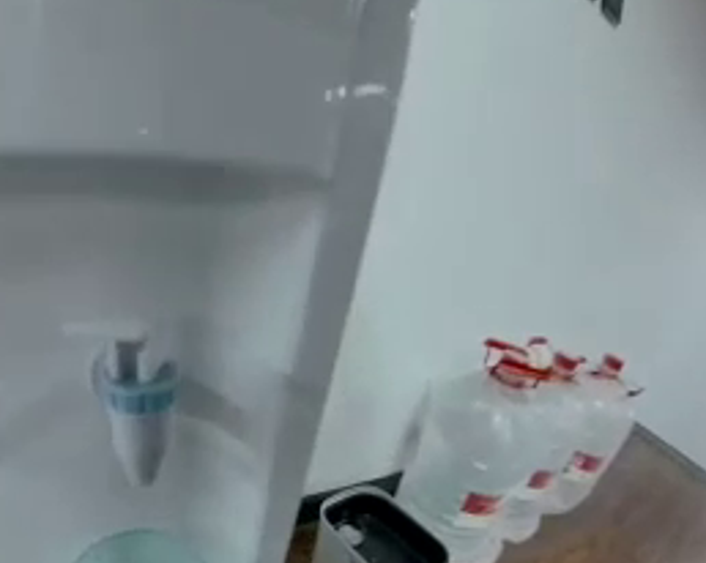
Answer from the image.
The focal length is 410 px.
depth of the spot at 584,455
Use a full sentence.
From the viewpoint of this photo, the spot at 584,455 is 1.191m away.
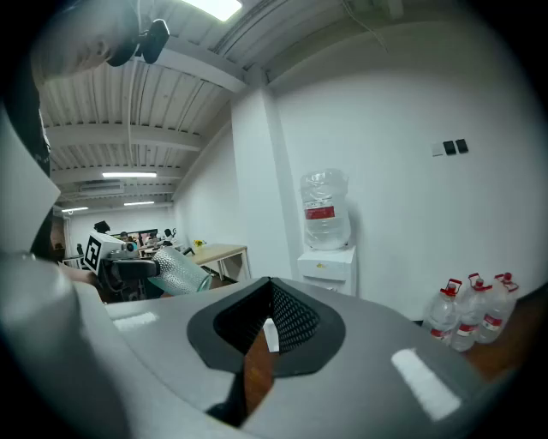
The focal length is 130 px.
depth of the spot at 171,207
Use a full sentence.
From the viewpoint of this photo, the spot at 171,207 is 4.662m away.
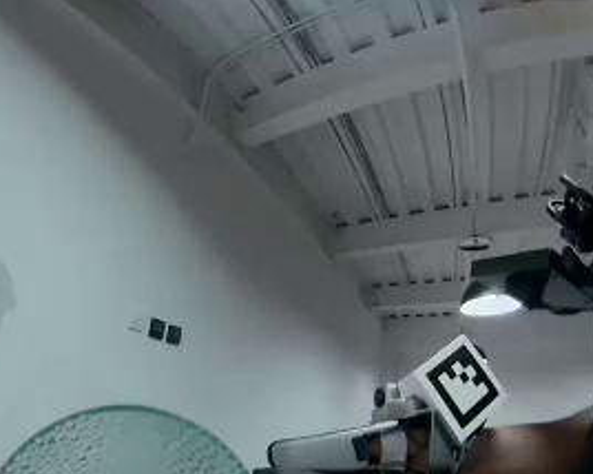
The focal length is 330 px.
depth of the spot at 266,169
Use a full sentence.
From the viewpoint of this photo, the spot at 266,169 is 2.849m away.
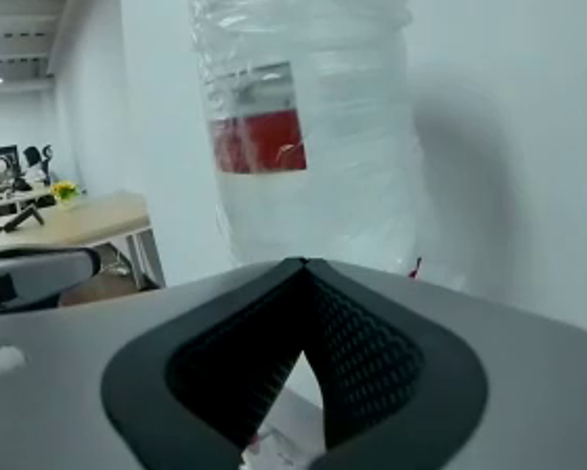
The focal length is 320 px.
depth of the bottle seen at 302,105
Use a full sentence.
From the viewpoint of this photo, the bottle seen at 302,105 is 0.262m away.
